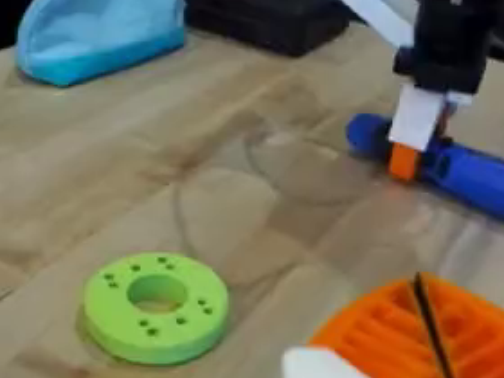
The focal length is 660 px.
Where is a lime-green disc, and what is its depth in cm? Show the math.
Location: (157, 292)
Edges: (83, 308), (227, 308)
Apparent size = 227 - 83 = 144 px
Real size ~ 8.6 cm
Distance from the camera = focal length * real size / apparent size = 660 * 8.6 / 144 = 39.4 cm
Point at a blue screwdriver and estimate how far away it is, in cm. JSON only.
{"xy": [494, 184], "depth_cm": 53.6}
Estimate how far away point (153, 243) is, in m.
0.479
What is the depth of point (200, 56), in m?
0.783
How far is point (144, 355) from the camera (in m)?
0.377
